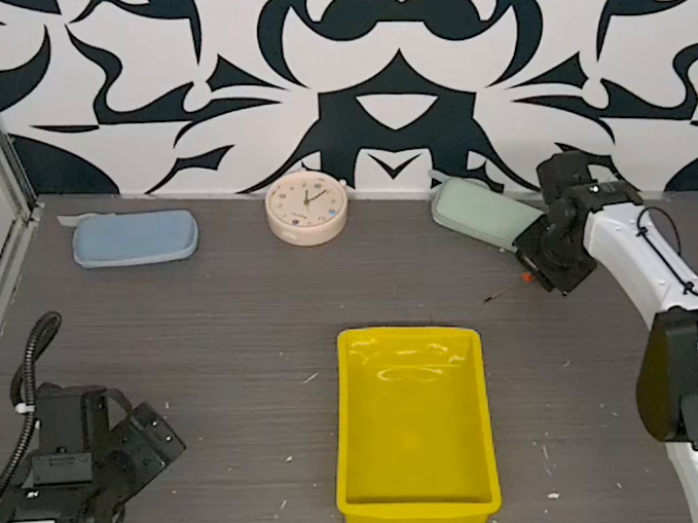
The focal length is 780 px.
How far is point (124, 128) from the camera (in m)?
1.183
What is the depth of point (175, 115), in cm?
115.4
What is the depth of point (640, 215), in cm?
83.1
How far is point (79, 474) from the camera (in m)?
0.667
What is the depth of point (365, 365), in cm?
103.2
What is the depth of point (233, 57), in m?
1.098
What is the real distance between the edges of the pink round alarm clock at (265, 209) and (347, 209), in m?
0.125
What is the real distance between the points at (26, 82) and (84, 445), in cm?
65.6
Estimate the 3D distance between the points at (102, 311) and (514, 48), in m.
0.687
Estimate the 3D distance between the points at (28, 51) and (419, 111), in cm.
55.9
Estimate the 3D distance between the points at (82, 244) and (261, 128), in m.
0.314
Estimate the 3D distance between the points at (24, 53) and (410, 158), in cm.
57.9
